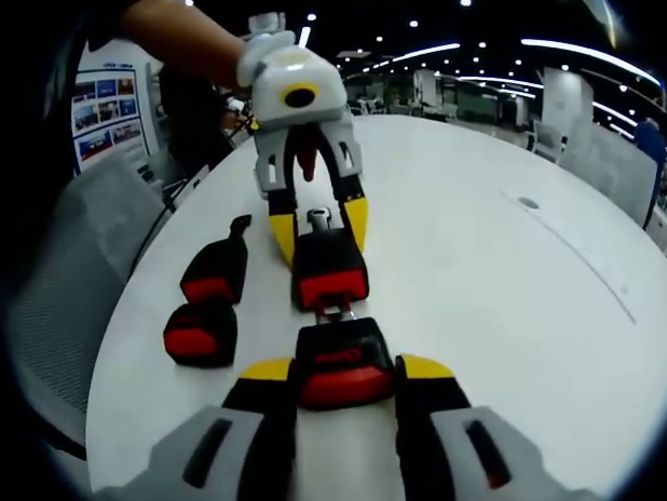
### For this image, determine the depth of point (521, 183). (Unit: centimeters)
About 33.5 centimeters

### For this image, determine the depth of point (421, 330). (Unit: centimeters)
About 13.6 centimeters

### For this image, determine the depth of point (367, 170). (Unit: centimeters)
About 39.1 centimeters

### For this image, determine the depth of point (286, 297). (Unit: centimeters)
About 17.2 centimeters

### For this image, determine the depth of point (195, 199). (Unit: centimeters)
About 40.0 centimeters

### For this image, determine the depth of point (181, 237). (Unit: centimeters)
About 27.9 centimeters

